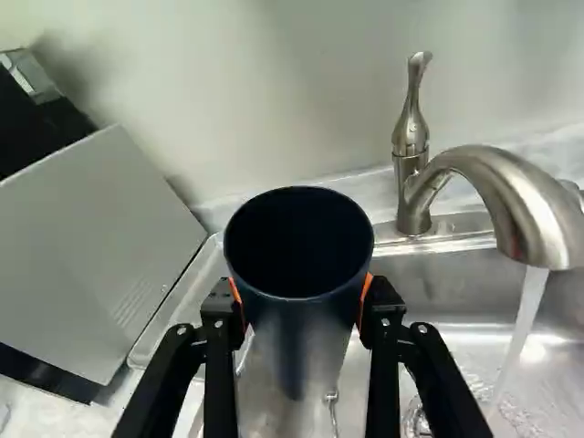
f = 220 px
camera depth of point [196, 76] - 39.0 centimetres
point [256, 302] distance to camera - 9.6 centimetres
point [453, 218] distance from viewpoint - 38.3 centimetres
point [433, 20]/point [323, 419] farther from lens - point [323, 419]
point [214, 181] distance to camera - 54.0 centimetres
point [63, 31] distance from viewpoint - 36.8 centimetres
